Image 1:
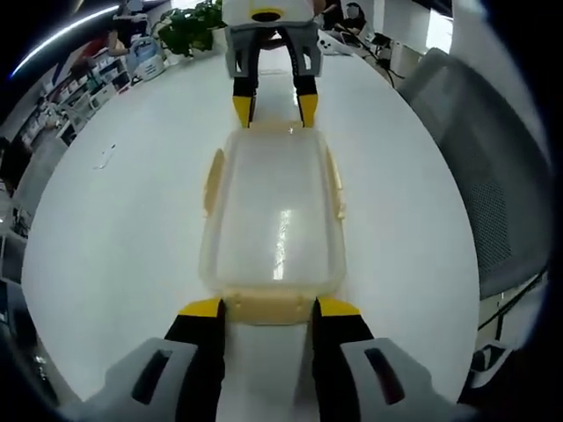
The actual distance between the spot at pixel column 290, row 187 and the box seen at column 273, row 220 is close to four centimetres.
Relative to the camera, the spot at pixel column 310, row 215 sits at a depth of fifteen centimetres.
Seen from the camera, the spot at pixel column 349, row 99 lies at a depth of twenty-five centimetres.
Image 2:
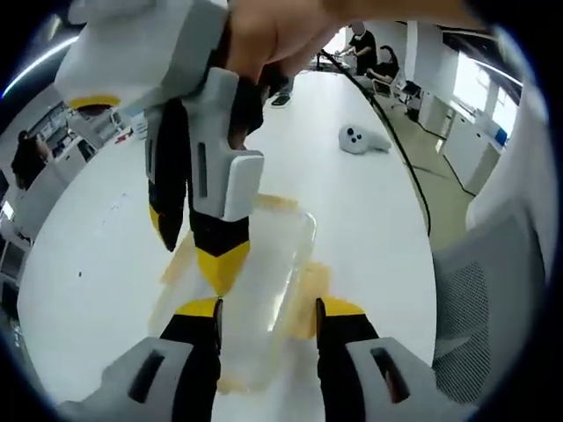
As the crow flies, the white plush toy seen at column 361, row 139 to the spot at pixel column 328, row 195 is seventeen centimetres.
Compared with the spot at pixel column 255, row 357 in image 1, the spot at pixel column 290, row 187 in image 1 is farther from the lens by six centimetres.
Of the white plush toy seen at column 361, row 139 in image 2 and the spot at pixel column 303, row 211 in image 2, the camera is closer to the spot at pixel column 303, row 211 in image 2.
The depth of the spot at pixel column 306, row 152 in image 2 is thirty-seven centimetres.
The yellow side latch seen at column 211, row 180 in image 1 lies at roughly seventeen centimetres from the camera.
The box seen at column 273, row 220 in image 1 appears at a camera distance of fifteen centimetres.
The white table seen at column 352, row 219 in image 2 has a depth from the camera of twenty-six centimetres.
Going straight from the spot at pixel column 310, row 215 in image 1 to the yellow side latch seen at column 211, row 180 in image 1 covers ten centimetres.
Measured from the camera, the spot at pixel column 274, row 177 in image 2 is thirty-two centimetres away.
